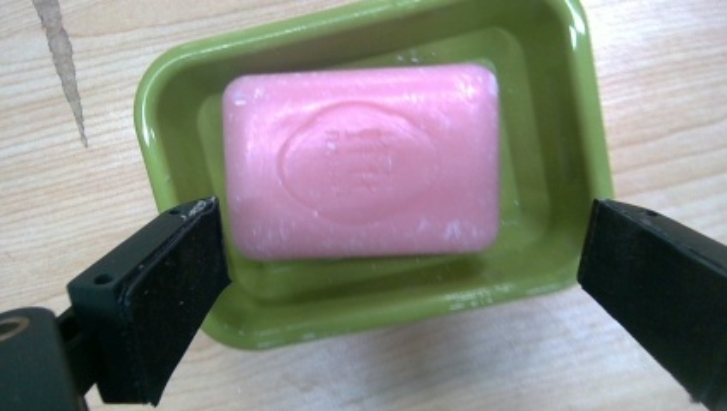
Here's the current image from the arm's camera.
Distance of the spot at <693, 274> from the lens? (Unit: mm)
63 mm
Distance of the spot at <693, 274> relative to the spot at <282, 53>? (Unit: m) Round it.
0.11 m
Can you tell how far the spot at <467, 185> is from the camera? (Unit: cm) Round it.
10 cm
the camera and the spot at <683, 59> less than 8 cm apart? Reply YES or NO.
NO
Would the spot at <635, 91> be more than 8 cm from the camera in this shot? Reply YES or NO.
YES
